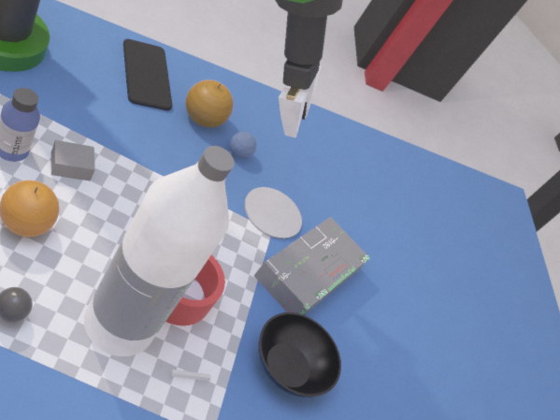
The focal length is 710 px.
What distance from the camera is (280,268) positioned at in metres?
0.983

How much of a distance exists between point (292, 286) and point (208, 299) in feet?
0.457

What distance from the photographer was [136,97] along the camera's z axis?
110.8cm

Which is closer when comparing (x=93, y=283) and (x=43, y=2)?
(x=93, y=283)

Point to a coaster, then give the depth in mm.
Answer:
(273, 212), 1095 mm

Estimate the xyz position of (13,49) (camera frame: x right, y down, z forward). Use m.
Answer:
(-0.380, -0.229, 1.012)

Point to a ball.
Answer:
(13,304)

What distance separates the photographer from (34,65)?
41.24 inches

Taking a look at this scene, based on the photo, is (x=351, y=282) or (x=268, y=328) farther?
(x=351, y=282)

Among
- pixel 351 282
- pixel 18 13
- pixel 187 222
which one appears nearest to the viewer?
pixel 187 222

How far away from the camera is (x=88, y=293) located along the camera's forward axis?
0.866 metres

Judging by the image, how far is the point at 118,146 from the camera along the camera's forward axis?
1.038 meters

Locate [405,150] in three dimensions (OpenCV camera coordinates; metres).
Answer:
(0.243, -0.116, 1.377)

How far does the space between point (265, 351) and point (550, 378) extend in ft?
1.729

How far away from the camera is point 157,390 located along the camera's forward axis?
2.718 feet

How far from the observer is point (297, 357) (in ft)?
3.105

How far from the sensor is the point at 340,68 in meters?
2.688

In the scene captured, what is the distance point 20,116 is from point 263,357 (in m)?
0.426

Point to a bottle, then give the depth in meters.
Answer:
(160, 254), 0.692 meters

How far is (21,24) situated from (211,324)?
501 millimetres
